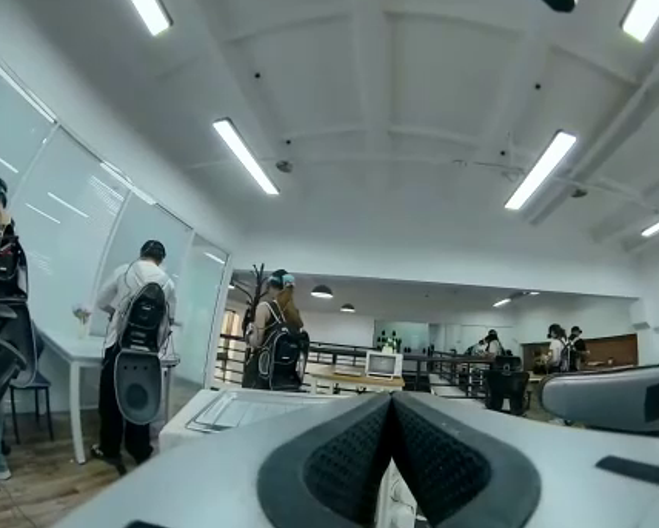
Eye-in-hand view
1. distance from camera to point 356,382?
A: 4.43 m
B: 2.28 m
B: 2.28 m
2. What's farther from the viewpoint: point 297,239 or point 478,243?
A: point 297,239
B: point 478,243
A: point 297,239
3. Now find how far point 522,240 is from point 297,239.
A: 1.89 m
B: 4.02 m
B: 4.02 m
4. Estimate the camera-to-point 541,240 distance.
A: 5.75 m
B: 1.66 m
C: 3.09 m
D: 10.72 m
C: 3.09 m
